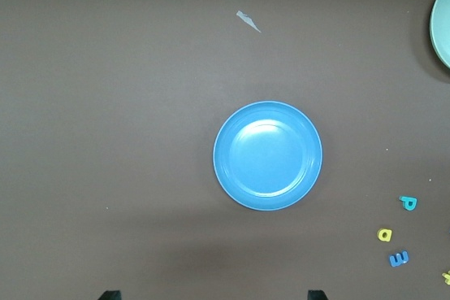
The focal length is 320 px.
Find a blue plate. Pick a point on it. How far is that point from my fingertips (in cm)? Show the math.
Where the fingertips would meet: pixel (215, 297), depth ≈ 16.4 cm
Blue plate: pixel (268, 145), depth ≈ 58.0 cm
Ahead = object depth - fingertip depth = 58.0 - 16.4 = 41.6 cm
Right of the fingertips ≈ 7.1 cm
Down from the fingertips ≈ -12.2 cm
Total distance = √(ahead² + right² + down²) = √(41.6² + 7.1² + (-12.2)²) = 43.9 cm
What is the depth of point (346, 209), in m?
0.61
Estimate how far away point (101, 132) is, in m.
0.57
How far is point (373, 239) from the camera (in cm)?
61.8
